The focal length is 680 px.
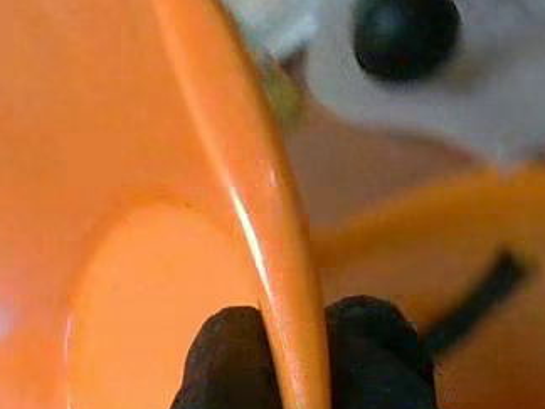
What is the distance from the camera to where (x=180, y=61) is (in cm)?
8.0

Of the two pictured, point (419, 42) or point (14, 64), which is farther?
point (419, 42)

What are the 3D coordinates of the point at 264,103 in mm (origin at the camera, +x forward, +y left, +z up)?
(77, 1, 11)

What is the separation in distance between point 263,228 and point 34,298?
150 mm

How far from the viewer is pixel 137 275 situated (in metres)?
0.173

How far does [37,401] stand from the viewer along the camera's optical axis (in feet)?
0.651

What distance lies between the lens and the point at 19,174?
0.600 feet

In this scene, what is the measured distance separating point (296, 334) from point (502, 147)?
202 mm

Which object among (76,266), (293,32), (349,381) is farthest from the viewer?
(293,32)

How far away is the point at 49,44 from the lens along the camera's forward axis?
0.147 m

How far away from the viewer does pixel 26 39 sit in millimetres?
150

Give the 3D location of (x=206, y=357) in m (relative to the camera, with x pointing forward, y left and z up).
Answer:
(0.075, 0.008, -0.017)

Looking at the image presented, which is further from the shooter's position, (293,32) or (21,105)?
(293,32)

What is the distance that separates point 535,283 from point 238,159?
16.5 centimetres

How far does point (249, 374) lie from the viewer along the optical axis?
0.231 ft

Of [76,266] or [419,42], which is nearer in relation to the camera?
[76,266]

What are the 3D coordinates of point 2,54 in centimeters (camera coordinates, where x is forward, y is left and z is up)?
(15.6, 6.3, 3.5)

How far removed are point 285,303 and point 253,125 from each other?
20 millimetres

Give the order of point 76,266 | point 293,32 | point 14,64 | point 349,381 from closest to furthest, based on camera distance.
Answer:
point 349,381, point 14,64, point 76,266, point 293,32

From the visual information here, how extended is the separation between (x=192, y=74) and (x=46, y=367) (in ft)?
0.494

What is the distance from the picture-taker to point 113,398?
180 mm

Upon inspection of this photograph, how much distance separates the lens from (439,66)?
1.007 ft

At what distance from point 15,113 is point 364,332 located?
0.401 feet
